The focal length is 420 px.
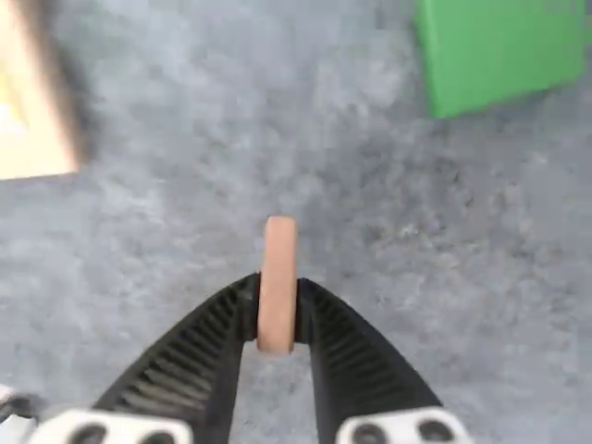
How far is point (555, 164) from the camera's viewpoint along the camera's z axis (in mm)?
119

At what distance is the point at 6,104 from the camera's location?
107 millimetres

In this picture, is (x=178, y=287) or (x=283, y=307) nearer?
(x=283, y=307)

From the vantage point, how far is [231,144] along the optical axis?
11.8 cm

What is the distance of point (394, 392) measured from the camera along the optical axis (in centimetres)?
8.4

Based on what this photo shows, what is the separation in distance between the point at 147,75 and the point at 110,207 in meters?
0.042

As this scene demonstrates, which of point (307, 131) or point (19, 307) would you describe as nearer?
point (307, 131)

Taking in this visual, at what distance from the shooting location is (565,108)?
112 mm

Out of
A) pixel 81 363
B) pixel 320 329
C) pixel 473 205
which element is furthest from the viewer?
pixel 81 363

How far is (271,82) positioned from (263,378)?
0.104 metres

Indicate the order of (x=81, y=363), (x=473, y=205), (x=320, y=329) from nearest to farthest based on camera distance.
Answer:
(x=320, y=329), (x=473, y=205), (x=81, y=363)

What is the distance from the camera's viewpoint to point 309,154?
119 mm

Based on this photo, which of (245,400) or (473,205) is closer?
(473,205)

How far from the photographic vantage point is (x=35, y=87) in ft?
0.345

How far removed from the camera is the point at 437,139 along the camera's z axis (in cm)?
11.6

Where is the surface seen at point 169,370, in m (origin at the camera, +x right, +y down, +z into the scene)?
(-0.028, 0.031, 0.087)

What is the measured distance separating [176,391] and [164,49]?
3.26 inches

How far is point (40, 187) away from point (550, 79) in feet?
0.466

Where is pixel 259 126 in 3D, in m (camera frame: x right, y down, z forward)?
(-0.013, -0.027, 0.116)

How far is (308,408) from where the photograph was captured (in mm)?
162

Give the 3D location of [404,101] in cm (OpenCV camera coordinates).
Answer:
(2.7, -3.2, 11.2)

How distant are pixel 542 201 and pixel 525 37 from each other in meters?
0.050
